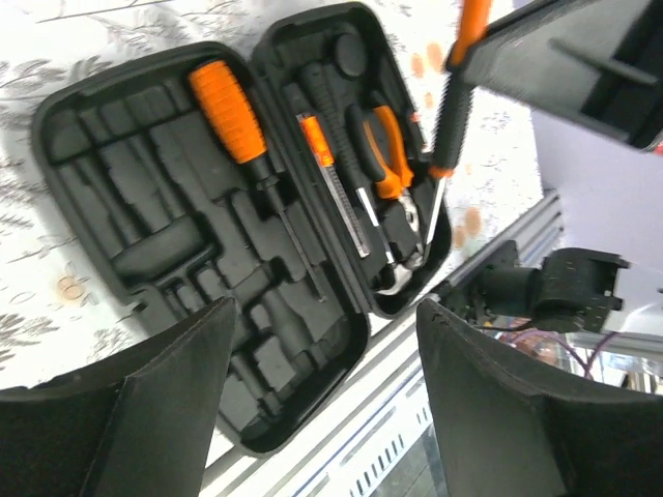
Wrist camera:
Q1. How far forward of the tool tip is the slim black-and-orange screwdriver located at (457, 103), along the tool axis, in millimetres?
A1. Roughly 66 mm.

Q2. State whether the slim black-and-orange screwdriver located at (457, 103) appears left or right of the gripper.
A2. Right.

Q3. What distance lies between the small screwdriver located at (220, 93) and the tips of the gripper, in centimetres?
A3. The gap is 16.6 cm.

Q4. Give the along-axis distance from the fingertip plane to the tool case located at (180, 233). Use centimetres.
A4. About 8.8 cm.

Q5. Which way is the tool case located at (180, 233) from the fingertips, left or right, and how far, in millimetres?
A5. It comes to 91 mm to the left.

